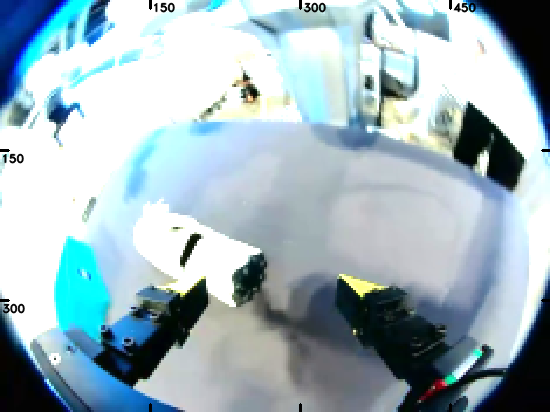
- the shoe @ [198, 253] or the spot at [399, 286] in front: shoe @ [198, 253]
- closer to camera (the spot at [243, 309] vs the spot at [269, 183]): spot at [243, 309]
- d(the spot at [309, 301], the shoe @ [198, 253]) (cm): 15
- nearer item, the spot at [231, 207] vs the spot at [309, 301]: spot at [309, 301]
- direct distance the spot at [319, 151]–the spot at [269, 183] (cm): 11
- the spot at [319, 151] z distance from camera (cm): 33
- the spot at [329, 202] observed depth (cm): 28
